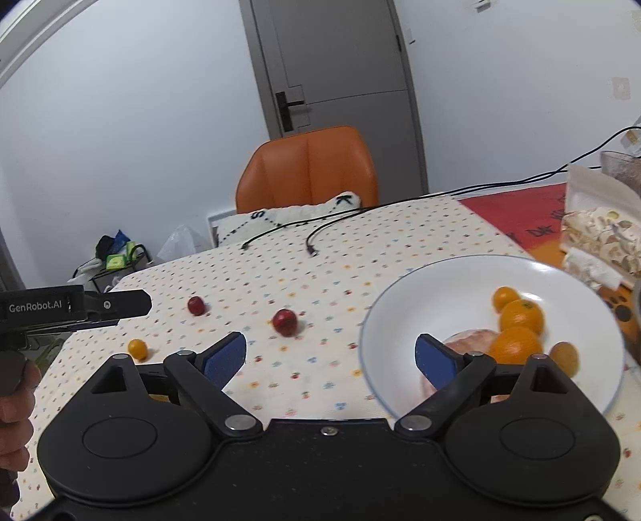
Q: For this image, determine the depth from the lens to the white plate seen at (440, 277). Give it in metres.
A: 0.27
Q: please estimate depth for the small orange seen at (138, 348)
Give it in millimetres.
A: 285
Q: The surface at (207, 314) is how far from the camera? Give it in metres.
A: 0.36
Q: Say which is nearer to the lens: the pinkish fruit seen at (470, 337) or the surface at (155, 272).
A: pinkish fruit seen at (470, 337)
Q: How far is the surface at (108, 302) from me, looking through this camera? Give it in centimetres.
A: 15
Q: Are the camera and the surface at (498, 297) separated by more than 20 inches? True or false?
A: false
